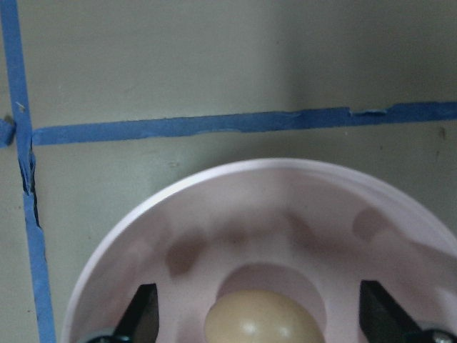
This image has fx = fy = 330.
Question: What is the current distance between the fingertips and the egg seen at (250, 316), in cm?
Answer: about 1.5 centimeters

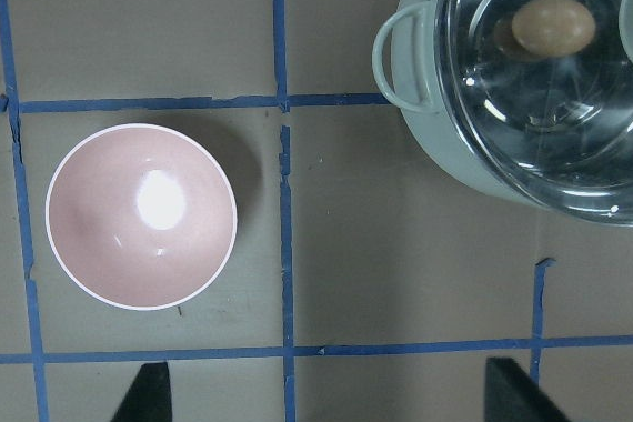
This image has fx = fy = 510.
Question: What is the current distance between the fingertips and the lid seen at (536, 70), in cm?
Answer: about 32.5 centimeters

